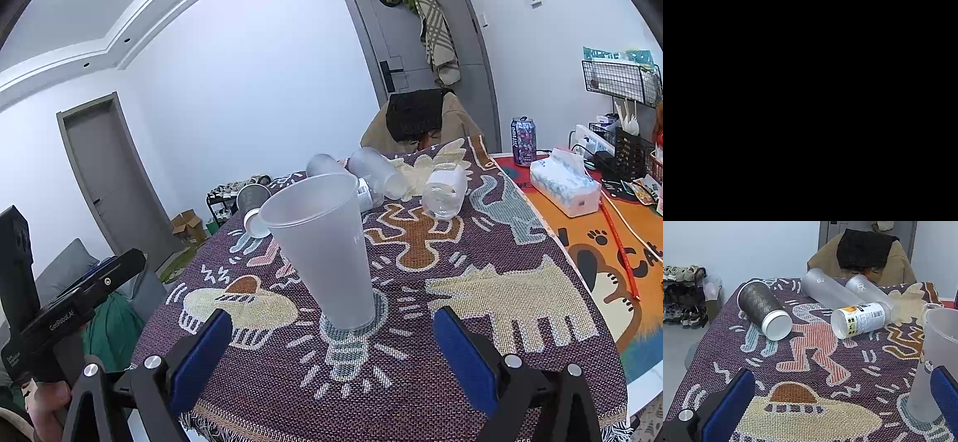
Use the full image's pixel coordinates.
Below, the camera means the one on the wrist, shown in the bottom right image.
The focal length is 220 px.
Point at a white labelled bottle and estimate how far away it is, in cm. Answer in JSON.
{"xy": [860, 320], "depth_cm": 44.5}
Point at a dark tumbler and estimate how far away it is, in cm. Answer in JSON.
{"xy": [763, 309], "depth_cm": 41.5}
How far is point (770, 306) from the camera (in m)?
0.423
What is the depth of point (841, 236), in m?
1.238
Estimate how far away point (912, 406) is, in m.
0.274
